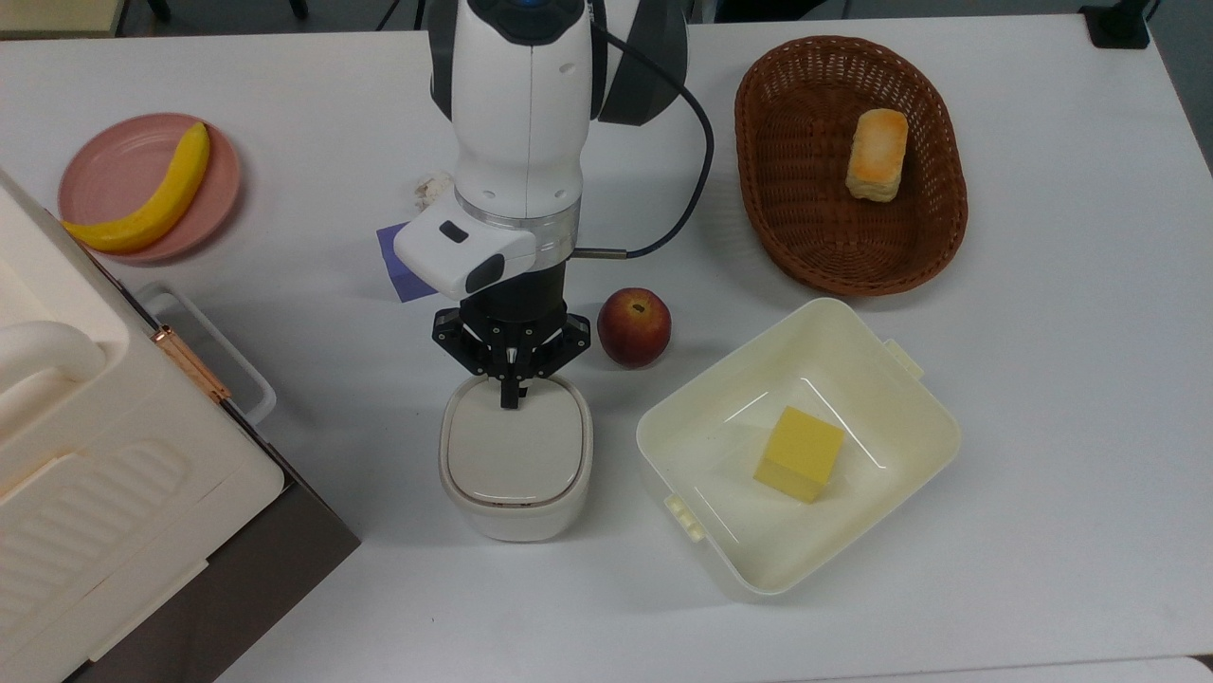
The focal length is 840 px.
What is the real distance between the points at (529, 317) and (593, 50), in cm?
19.0
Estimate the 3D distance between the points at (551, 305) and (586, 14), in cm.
21.6
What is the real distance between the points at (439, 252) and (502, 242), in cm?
4.1
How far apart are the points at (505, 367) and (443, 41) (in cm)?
26.2
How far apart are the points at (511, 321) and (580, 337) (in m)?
0.073
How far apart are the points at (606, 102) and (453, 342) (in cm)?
22.1
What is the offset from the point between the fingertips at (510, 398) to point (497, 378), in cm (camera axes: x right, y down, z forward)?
-0.7, -2.0, -3.9
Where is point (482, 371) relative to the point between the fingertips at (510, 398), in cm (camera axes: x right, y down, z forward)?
-1.8, -2.6, -4.4
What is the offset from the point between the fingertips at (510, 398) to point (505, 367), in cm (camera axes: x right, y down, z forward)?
0.1, -2.9, -4.7
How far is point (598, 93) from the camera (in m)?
0.582
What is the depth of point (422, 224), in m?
0.558
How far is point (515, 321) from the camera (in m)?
0.617
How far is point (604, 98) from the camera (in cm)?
58.8
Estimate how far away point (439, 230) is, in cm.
55.4
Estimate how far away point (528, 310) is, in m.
0.613
